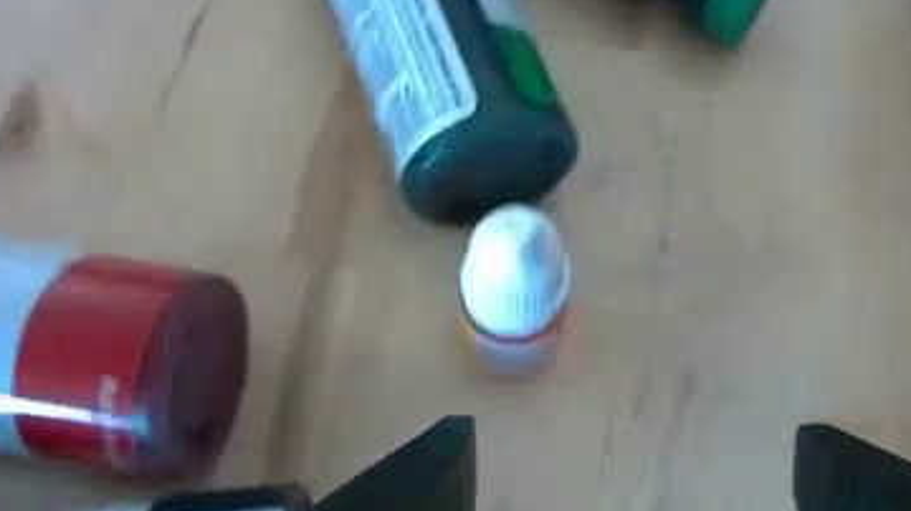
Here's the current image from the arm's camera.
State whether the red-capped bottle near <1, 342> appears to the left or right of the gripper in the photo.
left

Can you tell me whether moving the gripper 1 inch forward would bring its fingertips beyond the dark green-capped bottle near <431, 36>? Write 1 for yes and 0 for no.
0

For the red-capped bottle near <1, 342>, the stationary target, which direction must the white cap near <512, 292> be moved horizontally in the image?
left

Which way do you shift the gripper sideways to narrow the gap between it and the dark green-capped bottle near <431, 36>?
left

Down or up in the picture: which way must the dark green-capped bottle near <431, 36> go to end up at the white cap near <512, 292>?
down

